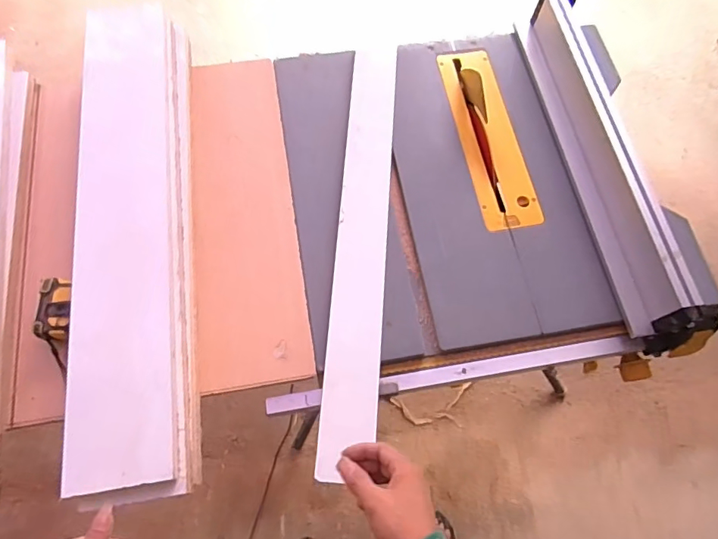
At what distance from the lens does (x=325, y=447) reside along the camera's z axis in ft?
2.002

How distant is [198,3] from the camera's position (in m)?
2.020

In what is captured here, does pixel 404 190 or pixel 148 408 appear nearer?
pixel 148 408

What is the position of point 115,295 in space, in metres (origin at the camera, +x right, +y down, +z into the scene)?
(-0.309, 0.033, 0.611)

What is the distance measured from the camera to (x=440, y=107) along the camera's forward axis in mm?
804

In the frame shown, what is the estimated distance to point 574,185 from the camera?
765 mm

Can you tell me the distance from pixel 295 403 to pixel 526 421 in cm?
104.1

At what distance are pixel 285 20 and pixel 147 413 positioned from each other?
1945 millimetres

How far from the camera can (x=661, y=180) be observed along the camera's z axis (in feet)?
6.096

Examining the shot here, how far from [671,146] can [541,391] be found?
1.148 metres

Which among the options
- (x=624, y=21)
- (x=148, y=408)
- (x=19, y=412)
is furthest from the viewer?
(x=624, y=21)

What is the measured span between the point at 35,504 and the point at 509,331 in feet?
4.728

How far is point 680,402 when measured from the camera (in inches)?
56.87

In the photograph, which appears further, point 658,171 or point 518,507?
point 658,171

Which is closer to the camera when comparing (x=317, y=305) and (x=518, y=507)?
(x=317, y=305)

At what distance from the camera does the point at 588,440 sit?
141.5 centimetres

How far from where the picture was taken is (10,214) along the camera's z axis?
2.316 ft

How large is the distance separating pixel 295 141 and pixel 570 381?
3.818 feet

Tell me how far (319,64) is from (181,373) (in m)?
0.560

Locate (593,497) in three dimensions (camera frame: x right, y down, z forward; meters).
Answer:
(0.639, 0.622, 1.313)

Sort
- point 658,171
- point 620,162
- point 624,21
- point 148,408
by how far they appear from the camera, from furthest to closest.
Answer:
point 624,21 > point 658,171 > point 620,162 > point 148,408

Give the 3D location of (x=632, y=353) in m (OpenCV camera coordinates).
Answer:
(0.407, 0.125, 0.719)

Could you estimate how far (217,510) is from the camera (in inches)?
52.40
